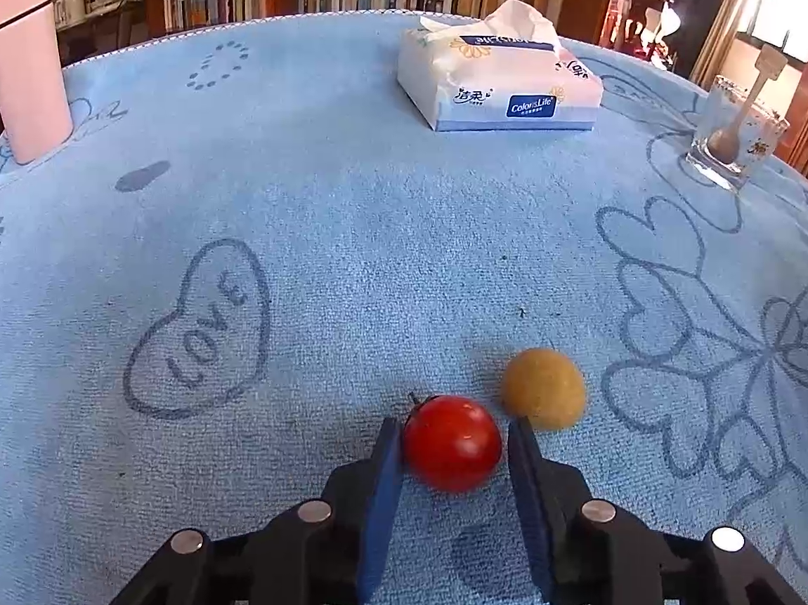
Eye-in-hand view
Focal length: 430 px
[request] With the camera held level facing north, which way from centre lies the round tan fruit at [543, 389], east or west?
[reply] east
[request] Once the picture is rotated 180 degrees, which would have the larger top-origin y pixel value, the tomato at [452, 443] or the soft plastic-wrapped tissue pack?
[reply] the soft plastic-wrapped tissue pack
